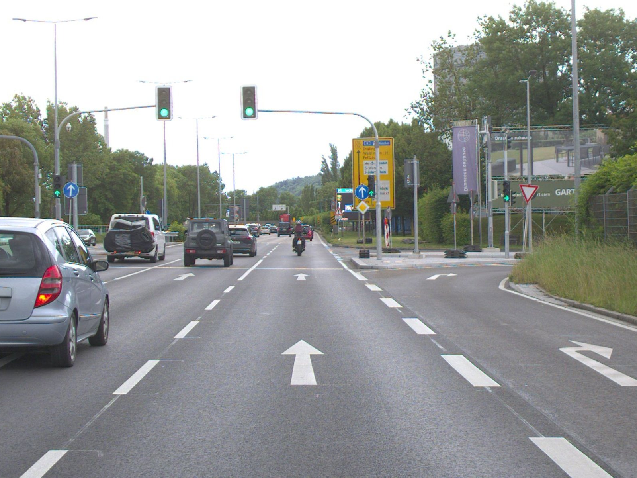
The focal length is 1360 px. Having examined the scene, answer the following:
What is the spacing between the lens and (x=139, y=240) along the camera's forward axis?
50.1m

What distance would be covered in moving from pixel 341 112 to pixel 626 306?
2808 cm

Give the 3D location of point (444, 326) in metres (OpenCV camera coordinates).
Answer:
(1.92, 1.31, 20.69)

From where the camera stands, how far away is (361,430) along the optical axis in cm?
1019

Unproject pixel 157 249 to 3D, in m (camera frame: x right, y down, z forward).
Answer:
(-5.93, 0.39, 50.24)

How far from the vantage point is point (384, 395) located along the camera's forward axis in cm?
1236

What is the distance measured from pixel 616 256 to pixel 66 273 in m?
18.1

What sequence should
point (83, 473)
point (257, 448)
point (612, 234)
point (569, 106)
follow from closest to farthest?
point (83, 473) < point (257, 448) < point (612, 234) < point (569, 106)

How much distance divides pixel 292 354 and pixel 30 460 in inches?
293

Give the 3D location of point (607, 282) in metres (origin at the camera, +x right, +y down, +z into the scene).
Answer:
(5.63, 0.84, 26.51)

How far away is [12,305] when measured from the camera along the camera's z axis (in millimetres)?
13174

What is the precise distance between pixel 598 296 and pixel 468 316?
5470 mm

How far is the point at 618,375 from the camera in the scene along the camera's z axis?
14.1m

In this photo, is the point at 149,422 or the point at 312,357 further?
the point at 312,357

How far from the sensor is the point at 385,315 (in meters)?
23.1

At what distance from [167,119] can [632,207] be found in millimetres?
22858

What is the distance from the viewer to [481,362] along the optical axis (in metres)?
15.2

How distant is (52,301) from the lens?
13.4 m

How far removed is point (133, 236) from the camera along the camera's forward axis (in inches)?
1969

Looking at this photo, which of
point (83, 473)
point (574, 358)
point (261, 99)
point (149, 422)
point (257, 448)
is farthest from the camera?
point (261, 99)

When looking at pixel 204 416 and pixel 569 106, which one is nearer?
pixel 204 416

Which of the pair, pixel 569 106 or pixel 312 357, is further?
pixel 569 106

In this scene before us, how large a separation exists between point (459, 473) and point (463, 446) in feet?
3.78
